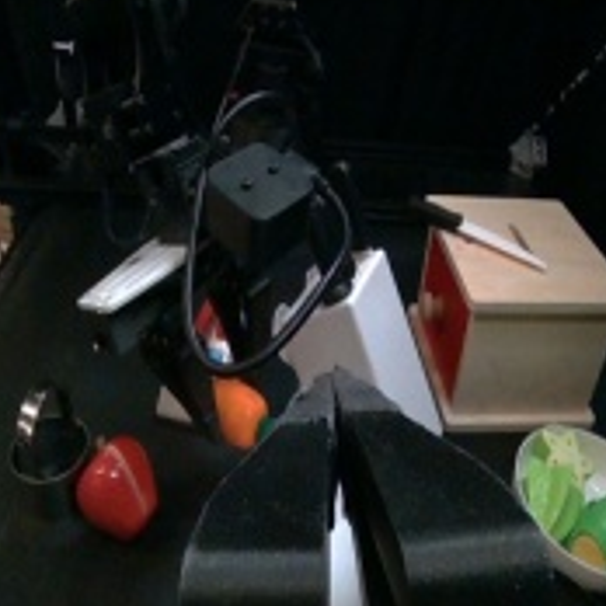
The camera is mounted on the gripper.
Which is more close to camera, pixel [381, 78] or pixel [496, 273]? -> pixel [496, 273]
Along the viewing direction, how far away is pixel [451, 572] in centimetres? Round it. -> 7
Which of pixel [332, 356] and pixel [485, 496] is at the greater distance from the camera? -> pixel [332, 356]
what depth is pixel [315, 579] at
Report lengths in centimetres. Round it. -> 7
